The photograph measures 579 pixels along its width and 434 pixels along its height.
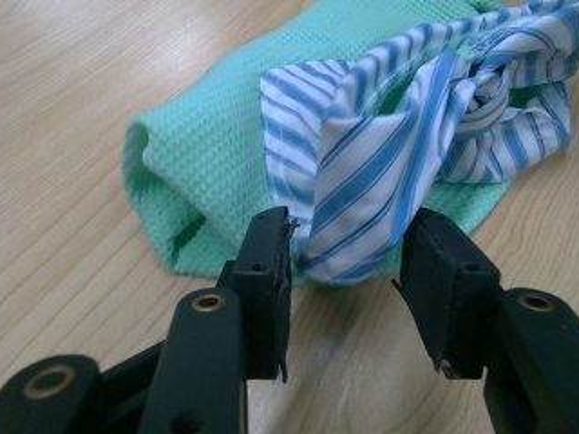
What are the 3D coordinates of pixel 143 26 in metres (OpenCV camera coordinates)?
(-0.077, -0.101, 0.210)

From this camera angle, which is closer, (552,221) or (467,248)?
(467,248)

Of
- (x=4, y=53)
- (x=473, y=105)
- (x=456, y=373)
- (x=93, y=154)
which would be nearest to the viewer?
(x=456, y=373)

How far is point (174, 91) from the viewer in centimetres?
18.4

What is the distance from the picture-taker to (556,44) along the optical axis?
118 millimetres

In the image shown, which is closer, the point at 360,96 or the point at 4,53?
the point at 360,96

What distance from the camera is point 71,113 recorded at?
18.3 cm

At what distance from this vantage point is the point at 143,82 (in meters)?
0.189

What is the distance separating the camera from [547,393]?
1.94 inches

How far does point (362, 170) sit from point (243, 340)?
4.3 cm

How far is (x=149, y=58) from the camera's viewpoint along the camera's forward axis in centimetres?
19.7

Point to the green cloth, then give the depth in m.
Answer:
[221, 147], 0.130 m

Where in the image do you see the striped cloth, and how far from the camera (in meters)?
(375,172), 0.084 meters

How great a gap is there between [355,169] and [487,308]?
0.038 meters

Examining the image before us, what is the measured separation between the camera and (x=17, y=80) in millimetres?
197

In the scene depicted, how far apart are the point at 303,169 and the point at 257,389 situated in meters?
0.068

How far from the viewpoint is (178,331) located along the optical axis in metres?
0.064

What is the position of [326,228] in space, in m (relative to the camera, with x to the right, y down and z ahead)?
(0.009, 0.003, 0.091)
